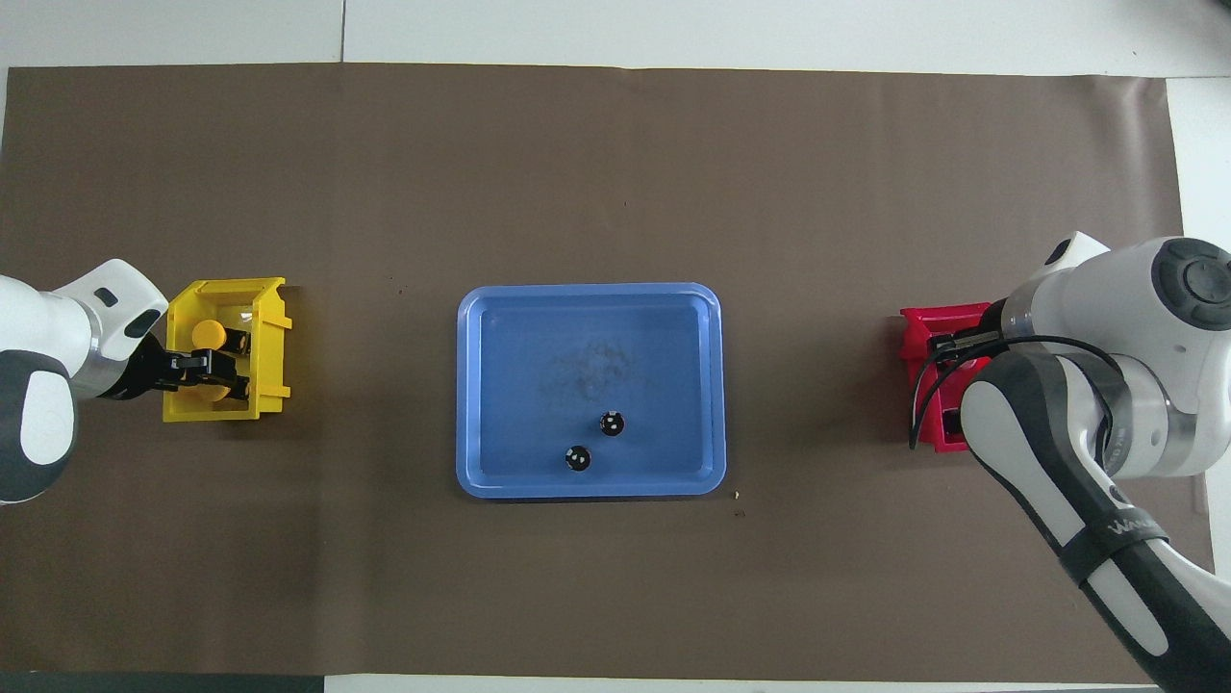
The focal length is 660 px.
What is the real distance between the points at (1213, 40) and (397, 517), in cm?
126.8
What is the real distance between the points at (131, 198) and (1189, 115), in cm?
142.8
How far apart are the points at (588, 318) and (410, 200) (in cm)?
28.8
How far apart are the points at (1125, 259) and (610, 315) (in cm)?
53.5
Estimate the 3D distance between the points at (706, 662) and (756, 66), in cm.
77.9
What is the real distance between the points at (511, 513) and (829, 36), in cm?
77.5
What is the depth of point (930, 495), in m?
0.839
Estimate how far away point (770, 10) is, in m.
0.916
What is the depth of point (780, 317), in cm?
85.7
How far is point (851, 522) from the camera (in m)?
0.835
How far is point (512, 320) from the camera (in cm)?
85.7
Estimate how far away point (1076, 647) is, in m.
0.813
